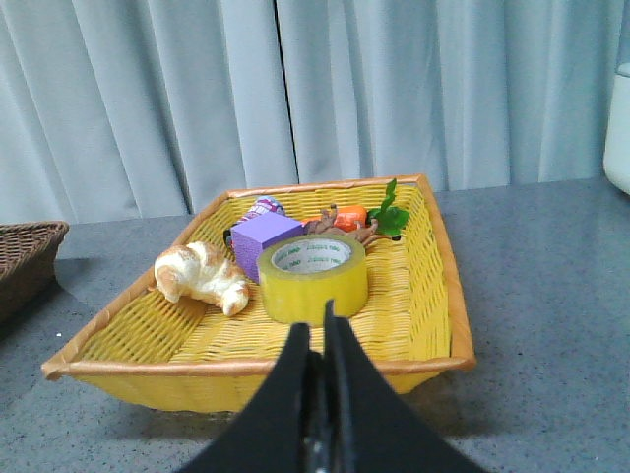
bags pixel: Not in the image.
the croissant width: 2.3 inches.
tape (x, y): x=313, y=277
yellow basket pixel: x=433, y=256
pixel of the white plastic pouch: No white plastic pouch in this image.
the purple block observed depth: 20.4 inches.
